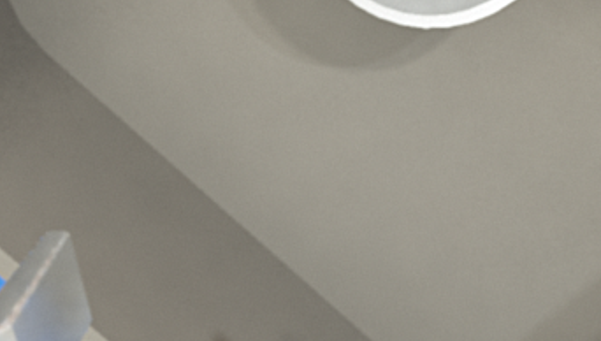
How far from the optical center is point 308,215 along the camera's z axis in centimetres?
28.7

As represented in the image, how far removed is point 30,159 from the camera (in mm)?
255

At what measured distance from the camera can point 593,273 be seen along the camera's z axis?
0.850ft

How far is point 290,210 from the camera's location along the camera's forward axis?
0.946ft

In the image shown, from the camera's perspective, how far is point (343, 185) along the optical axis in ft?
0.912

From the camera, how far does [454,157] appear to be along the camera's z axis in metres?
0.261

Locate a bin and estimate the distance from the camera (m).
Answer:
(535, 169), 0.253 m

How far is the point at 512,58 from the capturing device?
24.3cm

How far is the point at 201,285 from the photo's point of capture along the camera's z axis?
0.261 metres
